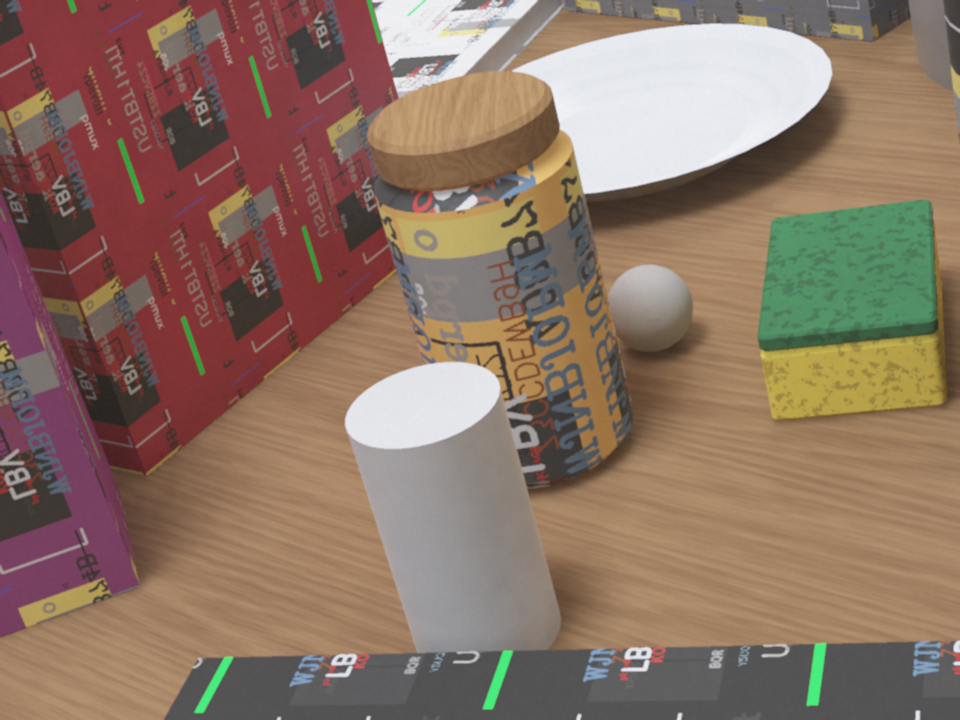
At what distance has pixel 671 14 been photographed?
0.95 m

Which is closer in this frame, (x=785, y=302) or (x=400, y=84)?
(x=785, y=302)

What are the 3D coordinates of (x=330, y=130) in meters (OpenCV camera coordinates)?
(-0.059, -0.091, 0.718)

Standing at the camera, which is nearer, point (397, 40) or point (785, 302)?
point (785, 302)

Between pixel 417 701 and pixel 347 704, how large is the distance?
0.02m

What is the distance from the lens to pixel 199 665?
52.5cm

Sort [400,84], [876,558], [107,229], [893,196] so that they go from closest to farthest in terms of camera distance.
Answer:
[876,558] → [107,229] → [893,196] → [400,84]

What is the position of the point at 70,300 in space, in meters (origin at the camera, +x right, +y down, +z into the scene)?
(-0.142, -0.021, 0.627)

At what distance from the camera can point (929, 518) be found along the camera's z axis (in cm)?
52.9

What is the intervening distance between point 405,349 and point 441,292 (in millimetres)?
145

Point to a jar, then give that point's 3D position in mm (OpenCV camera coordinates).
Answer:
(504, 261), at (7, -30, 546)

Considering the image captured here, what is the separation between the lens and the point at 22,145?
0.60 meters

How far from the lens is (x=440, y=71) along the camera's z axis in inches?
36.13

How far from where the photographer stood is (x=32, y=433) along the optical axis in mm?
562

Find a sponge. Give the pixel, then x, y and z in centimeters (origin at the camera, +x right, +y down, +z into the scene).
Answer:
[853,312], at (11.9, -1.5, 57.6)

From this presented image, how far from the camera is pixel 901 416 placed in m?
0.58

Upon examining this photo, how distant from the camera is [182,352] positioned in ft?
2.18

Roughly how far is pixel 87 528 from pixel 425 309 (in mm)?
131

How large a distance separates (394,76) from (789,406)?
40.4cm
